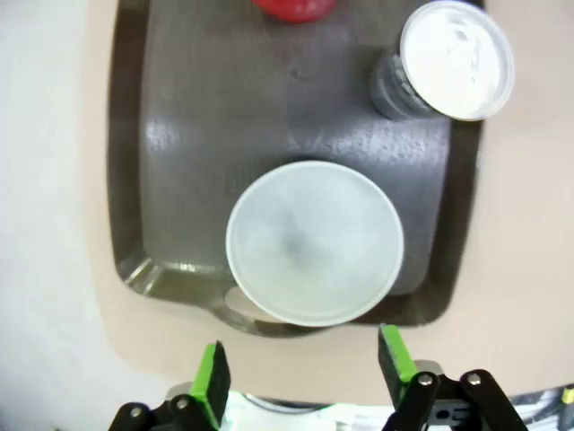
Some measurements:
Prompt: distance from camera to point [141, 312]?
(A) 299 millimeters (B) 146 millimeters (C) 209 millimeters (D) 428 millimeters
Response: (A) 299 millimeters

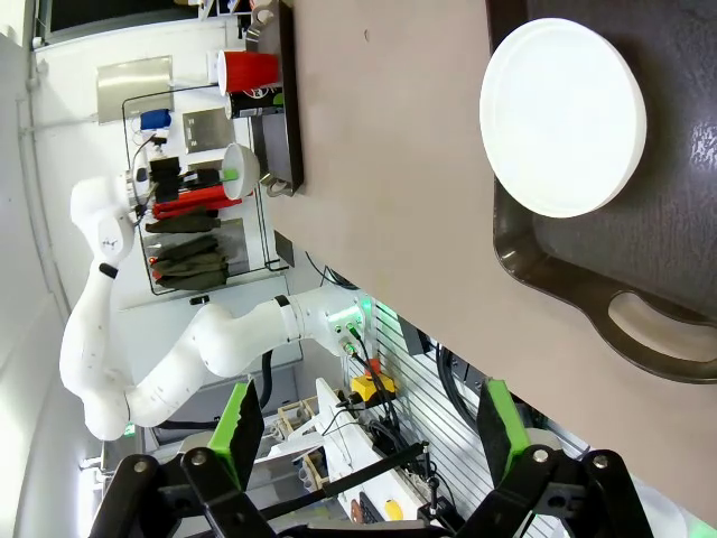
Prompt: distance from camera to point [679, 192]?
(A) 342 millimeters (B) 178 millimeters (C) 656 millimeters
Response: (B) 178 millimeters

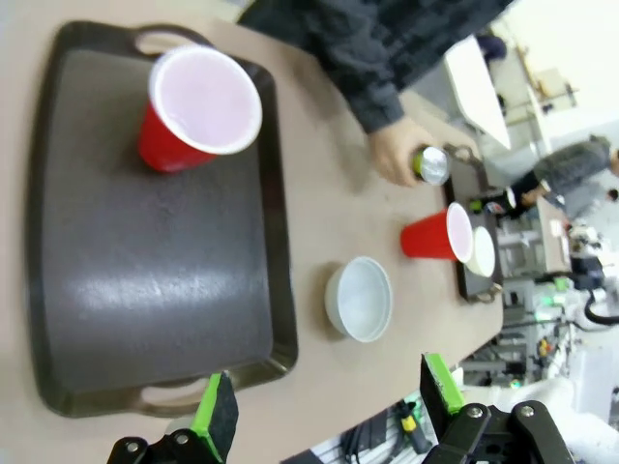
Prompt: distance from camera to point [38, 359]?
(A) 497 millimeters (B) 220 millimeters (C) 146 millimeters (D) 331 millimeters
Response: (B) 220 millimeters

